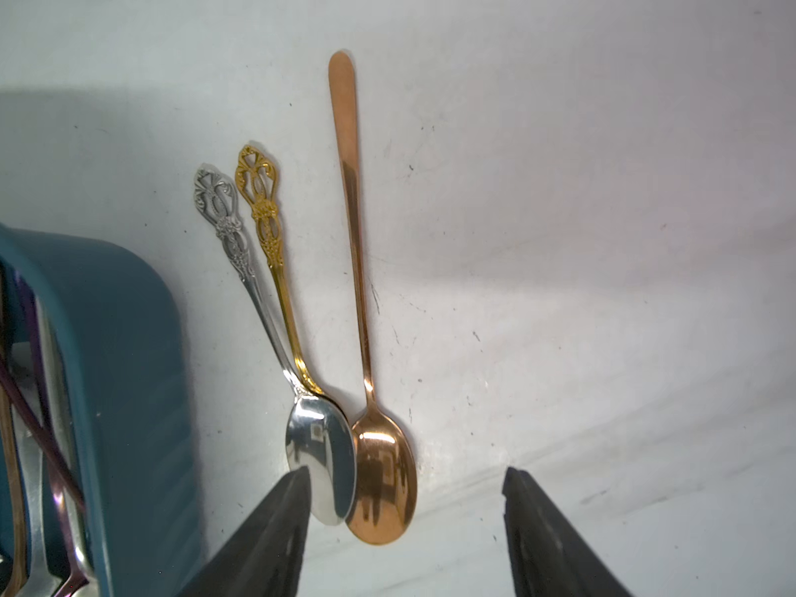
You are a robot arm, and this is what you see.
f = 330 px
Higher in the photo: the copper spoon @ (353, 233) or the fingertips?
the copper spoon @ (353, 233)
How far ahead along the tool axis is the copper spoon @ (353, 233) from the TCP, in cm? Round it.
9
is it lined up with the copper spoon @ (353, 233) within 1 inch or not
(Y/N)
N
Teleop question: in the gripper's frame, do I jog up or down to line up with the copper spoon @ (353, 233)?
up
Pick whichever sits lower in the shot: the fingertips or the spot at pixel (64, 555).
the spot at pixel (64, 555)
